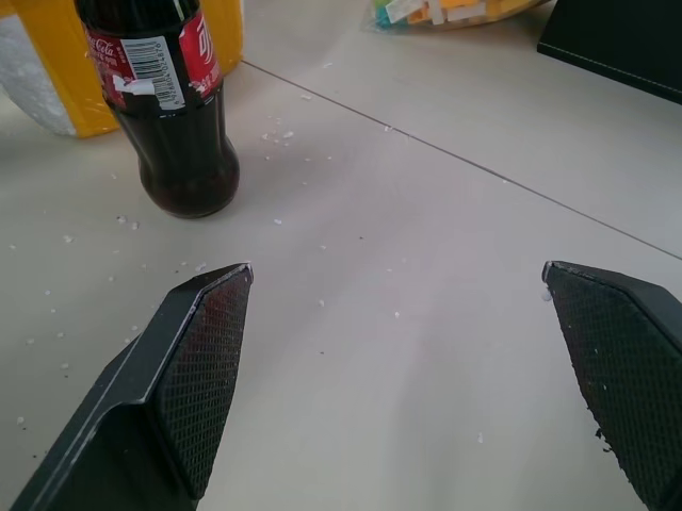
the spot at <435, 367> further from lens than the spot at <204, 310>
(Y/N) Y
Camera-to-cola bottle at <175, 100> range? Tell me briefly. 191 millimeters.
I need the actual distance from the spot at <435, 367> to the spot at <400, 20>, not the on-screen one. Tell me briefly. ~327 millimeters
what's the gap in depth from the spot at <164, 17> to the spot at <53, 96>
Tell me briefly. About 78 millimeters.
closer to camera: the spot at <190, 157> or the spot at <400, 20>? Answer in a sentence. The spot at <190, 157> is in front.
